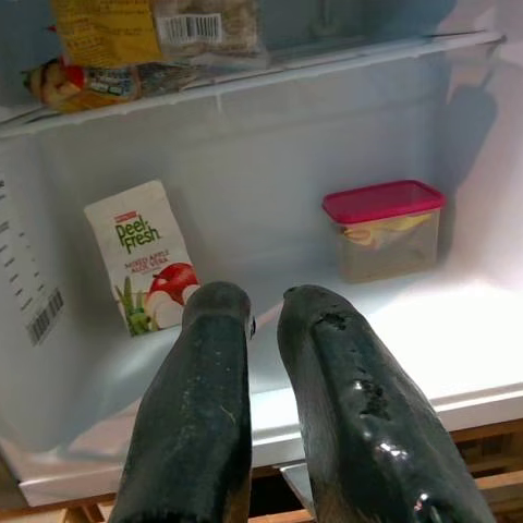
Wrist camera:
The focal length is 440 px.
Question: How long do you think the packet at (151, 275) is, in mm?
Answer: About 122 millimeters, I think.

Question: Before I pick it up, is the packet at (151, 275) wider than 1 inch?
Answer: Yes.

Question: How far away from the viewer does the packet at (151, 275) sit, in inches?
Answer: Somewhere near 15 inches.

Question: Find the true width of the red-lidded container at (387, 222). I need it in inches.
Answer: It measures about 3 inches.

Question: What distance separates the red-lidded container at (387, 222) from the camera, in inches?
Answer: 15 inches from the camera.

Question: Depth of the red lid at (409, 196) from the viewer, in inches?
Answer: 16 inches or so.

